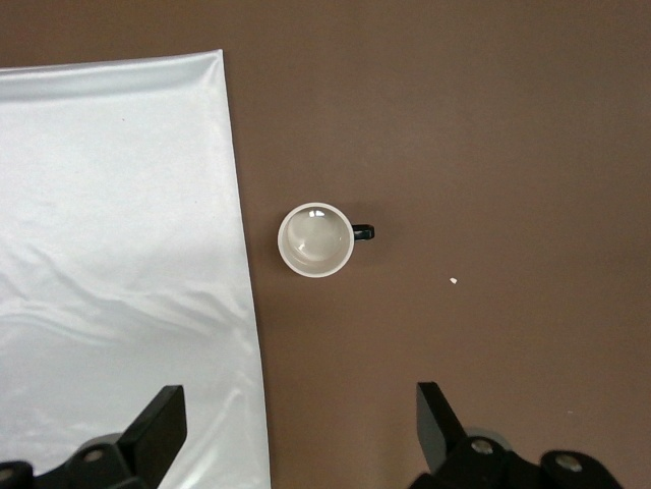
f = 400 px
**If I'm the end effector, what's the offset to the cup seen at (317,236) from my fingertips? Report lengths in centimetres.**
right: 0.0, up: 2.5, forward: 41.7

